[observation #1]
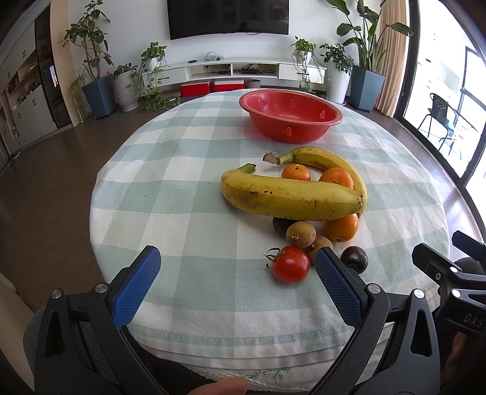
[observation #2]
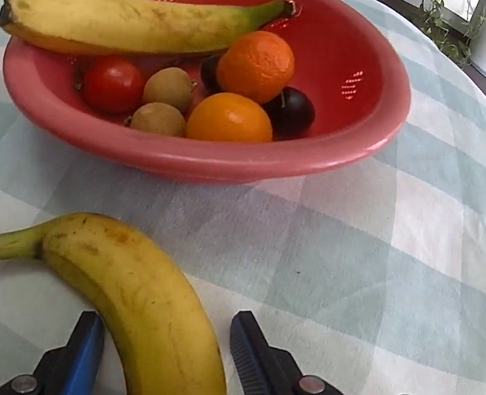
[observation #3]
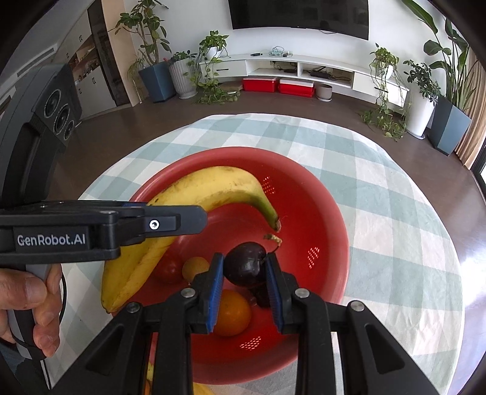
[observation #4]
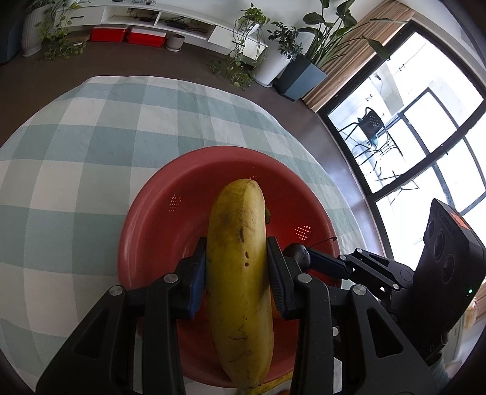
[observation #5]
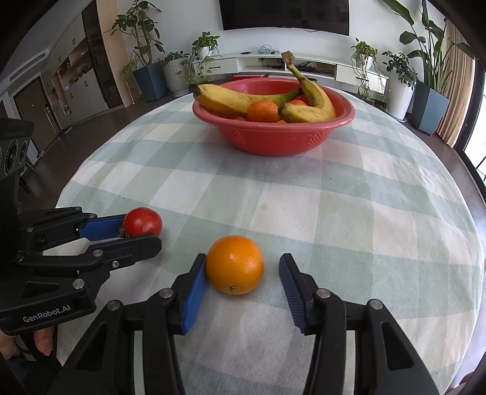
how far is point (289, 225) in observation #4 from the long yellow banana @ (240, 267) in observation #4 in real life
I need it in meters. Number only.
0.117
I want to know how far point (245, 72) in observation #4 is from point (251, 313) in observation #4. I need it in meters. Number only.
1.951
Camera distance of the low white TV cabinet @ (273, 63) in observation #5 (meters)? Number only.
1.577
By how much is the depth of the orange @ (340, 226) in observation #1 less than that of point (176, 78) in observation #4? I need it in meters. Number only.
0.947
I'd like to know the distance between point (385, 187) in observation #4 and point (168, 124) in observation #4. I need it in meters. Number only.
2.184
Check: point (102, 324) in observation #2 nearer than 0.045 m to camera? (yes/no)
No.
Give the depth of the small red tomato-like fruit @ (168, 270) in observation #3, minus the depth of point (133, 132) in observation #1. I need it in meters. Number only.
-1.326
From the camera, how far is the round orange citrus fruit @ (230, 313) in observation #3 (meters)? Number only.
0.112
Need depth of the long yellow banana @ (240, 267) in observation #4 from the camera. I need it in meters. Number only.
0.095
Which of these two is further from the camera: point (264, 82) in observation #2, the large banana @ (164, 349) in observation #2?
point (264, 82) in observation #2
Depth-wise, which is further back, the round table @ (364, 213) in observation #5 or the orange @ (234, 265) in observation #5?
round table
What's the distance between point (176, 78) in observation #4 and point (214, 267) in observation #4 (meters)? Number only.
1.395
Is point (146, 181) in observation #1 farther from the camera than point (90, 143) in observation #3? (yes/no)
No.
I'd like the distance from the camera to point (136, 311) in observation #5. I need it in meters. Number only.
0.065
